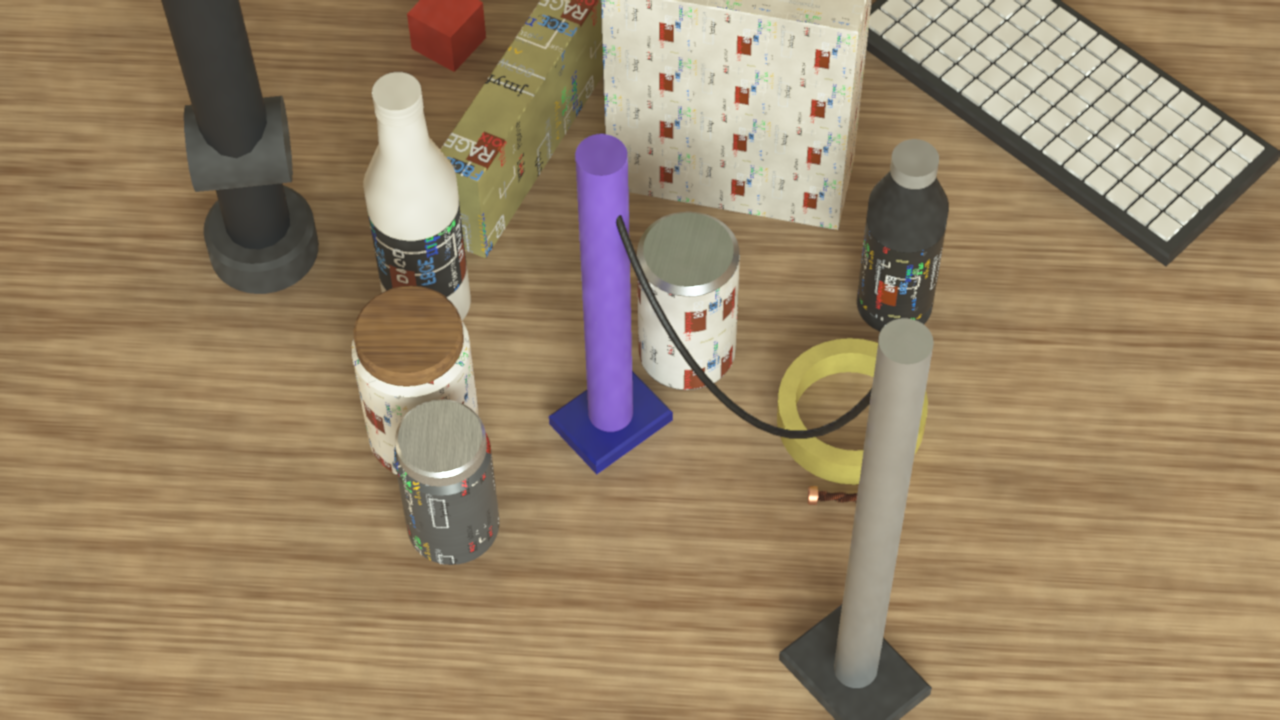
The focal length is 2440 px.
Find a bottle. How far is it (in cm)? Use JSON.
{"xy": [413, 199], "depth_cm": 155.4}
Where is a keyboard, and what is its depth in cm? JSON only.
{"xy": [1077, 111], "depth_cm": 175.8}
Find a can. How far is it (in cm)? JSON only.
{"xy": [689, 297], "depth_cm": 155.6}
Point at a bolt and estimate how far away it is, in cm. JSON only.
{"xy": [829, 496], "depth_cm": 159.9}
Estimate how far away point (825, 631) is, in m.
1.541
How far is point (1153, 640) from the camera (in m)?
1.552
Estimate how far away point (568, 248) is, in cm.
171.8
